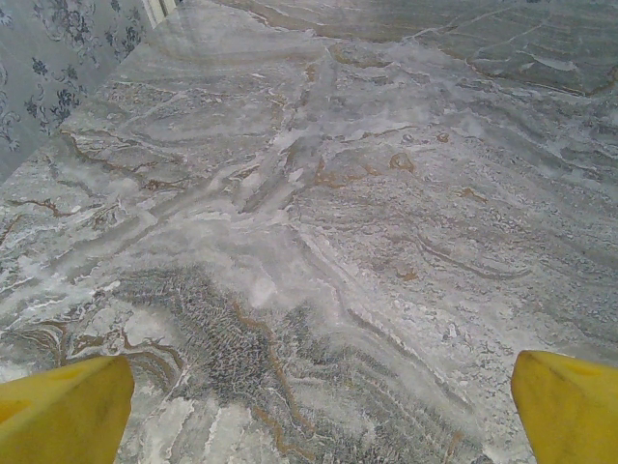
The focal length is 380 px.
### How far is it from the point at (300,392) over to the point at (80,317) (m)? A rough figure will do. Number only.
0.10

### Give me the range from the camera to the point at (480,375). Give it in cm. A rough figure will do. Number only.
14

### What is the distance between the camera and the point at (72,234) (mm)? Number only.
199

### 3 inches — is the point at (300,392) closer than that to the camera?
no

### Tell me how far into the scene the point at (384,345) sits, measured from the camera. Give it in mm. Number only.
152

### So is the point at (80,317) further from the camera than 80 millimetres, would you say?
yes

